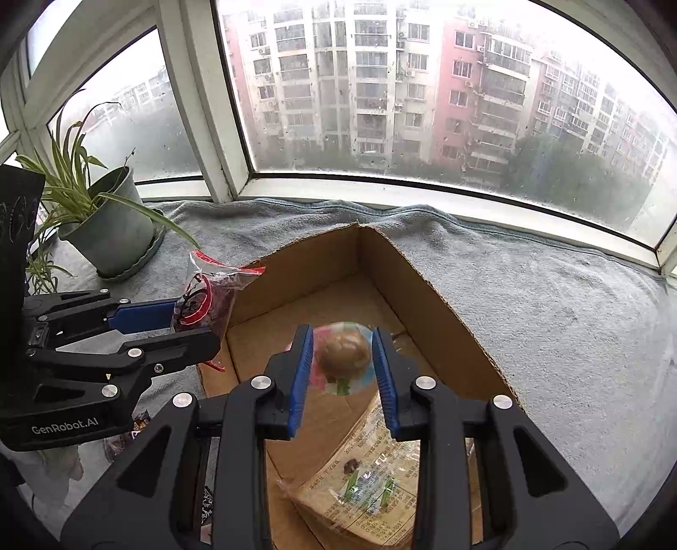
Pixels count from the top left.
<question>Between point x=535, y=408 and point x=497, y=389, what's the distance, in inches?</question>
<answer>Approx. 3.6 in</answer>
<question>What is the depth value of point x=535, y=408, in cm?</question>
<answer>Approx. 16.1 cm</answer>
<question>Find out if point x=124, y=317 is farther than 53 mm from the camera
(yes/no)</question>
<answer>Yes</answer>
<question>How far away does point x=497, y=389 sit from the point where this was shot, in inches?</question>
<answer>Approx. 5.3 in</answer>
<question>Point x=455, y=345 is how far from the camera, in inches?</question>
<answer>Approx. 6.6 in</answer>
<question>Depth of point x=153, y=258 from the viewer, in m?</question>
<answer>Approx. 0.302 m</answer>
